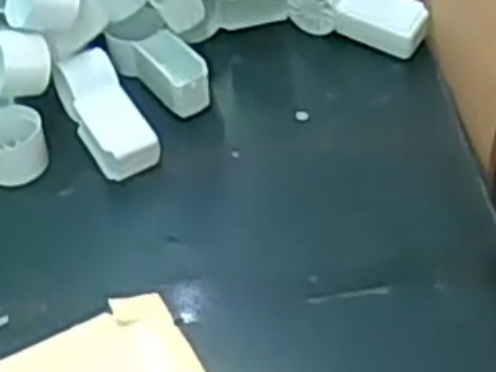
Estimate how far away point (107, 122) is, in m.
0.576
